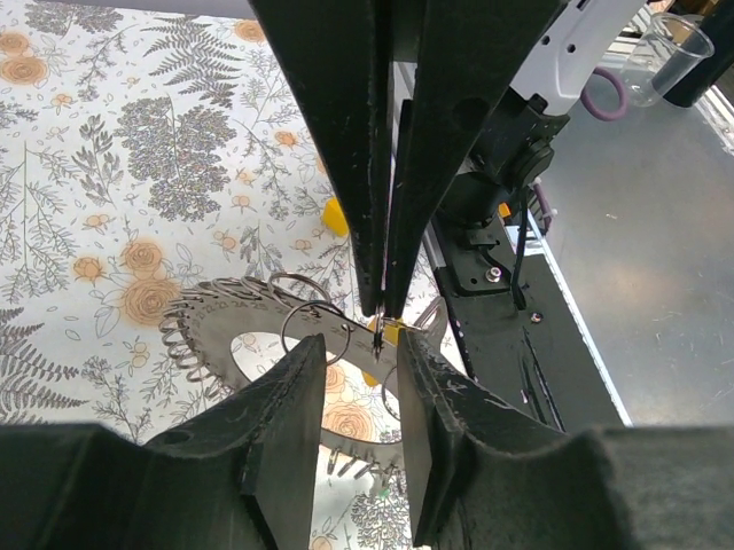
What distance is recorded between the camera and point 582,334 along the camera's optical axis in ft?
1.467

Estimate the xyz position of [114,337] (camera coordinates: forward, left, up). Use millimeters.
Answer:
(348, 180, -44)

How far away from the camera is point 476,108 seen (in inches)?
3.80

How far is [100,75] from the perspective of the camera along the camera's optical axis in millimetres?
479

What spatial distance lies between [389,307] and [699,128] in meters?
0.750

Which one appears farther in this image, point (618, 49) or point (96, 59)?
point (618, 49)

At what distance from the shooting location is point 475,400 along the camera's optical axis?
3.52 inches

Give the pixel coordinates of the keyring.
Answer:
(211,327)

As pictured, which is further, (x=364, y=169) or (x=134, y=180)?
(x=134, y=180)

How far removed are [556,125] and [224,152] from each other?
0.960 feet

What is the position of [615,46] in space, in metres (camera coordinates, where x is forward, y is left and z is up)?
(0.764, -0.386, 0.356)

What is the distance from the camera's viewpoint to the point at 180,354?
13.41 inches

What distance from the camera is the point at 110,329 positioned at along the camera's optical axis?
35.0 centimetres

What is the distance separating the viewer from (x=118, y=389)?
330 mm

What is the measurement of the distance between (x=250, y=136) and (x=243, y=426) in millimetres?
447

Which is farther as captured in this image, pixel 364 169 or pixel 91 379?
pixel 91 379

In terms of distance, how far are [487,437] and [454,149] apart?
61mm

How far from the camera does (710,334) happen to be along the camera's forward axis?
1.601 feet
